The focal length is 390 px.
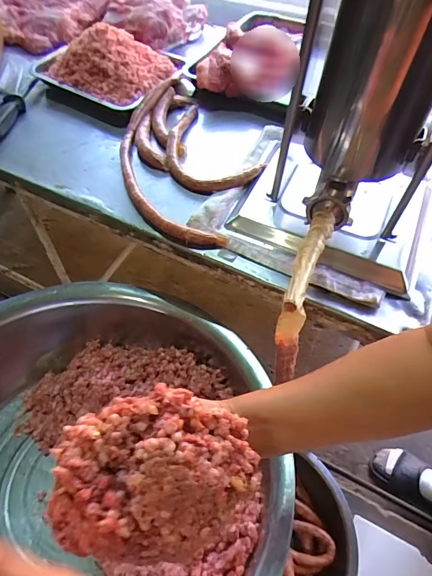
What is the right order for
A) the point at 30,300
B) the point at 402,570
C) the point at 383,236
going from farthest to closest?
the point at 402,570
the point at 30,300
the point at 383,236

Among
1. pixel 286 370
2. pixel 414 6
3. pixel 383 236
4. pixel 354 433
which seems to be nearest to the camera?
pixel 354 433

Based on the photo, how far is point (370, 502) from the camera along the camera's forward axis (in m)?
1.007

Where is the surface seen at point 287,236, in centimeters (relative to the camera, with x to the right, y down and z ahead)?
(11.3, -8.1, 61.6)

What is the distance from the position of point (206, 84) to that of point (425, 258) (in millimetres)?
542

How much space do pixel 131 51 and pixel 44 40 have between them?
1.119 ft

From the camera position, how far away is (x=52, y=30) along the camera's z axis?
1032 mm

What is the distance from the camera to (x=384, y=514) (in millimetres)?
989

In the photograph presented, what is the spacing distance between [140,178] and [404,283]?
482 millimetres

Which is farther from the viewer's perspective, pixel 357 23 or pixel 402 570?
pixel 402 570

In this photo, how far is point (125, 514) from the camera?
0.970 ft

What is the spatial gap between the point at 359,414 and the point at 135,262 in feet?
3.710

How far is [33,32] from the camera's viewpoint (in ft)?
3.377

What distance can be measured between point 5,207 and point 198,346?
133.9 centimetres

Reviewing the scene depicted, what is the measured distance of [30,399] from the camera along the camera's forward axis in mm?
707

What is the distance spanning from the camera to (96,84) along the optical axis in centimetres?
83.5

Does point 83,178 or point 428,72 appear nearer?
point 428,72

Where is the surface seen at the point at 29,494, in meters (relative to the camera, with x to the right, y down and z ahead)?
(-0.297, 0.329, 0.624)

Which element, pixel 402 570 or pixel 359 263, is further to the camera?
pixel 402 570

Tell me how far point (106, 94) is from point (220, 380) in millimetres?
641

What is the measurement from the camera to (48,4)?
1.084 m

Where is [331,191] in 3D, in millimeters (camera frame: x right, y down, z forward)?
(157, -132, 534)

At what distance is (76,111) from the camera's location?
84.7 centimetres
